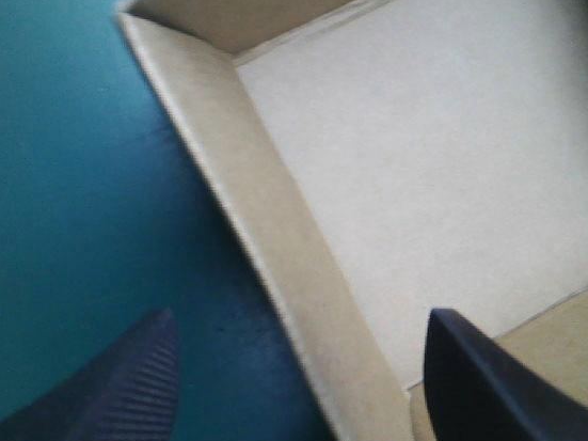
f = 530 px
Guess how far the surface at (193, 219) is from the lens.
241 mm.
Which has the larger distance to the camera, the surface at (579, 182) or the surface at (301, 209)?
The surface at (579, 182).
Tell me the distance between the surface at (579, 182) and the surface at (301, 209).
147 mm.
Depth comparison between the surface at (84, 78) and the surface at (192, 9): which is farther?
The surface at (84, 78).
